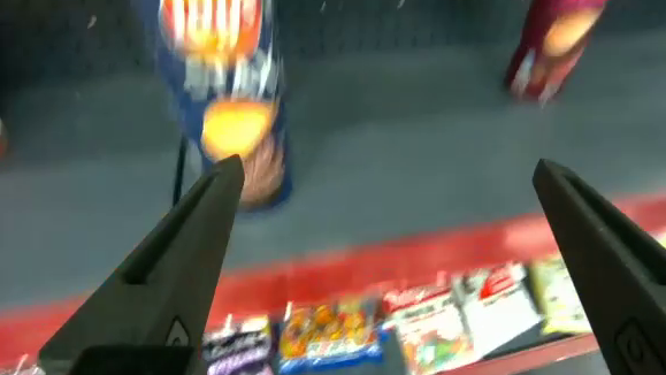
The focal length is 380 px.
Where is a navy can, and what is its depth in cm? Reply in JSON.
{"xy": [206, 12], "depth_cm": 18.3}
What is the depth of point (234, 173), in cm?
11.8
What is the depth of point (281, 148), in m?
0.265
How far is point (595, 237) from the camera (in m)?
0.091
